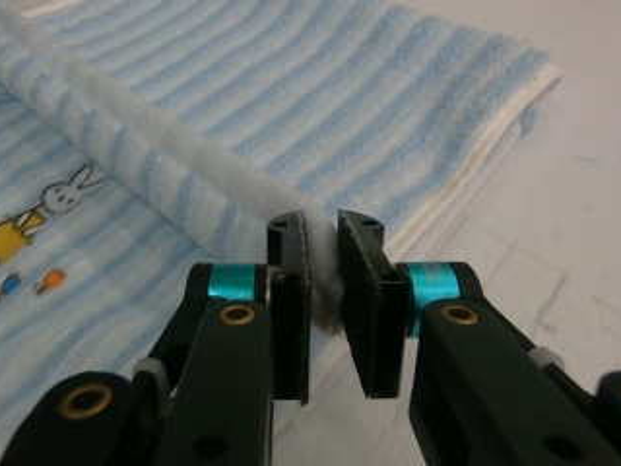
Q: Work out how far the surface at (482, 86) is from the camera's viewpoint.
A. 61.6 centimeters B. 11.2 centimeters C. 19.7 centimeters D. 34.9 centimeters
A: C
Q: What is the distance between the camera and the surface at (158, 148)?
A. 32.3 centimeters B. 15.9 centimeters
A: B
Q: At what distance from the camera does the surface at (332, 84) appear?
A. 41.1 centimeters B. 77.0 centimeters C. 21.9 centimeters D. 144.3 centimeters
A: C
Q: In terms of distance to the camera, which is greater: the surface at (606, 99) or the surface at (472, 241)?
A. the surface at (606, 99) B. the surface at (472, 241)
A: A
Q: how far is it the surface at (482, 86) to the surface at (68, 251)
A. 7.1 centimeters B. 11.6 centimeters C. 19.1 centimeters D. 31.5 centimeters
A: C
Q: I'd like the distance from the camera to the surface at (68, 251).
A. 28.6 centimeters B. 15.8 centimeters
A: B
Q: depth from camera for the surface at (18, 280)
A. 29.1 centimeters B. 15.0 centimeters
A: B
